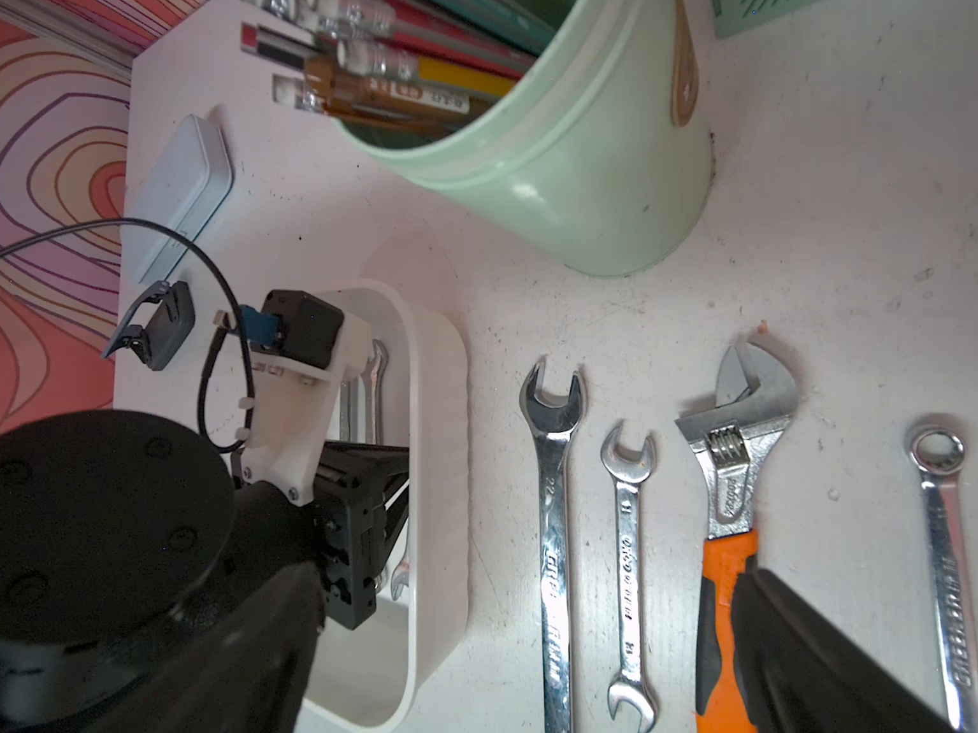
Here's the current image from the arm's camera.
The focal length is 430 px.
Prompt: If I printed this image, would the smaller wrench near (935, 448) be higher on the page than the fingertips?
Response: Yes

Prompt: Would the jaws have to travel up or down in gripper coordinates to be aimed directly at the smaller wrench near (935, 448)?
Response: Down

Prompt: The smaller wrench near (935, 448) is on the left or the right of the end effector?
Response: Right

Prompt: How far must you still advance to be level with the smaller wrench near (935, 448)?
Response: 3.3 in

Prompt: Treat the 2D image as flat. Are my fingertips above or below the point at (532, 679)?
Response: Above

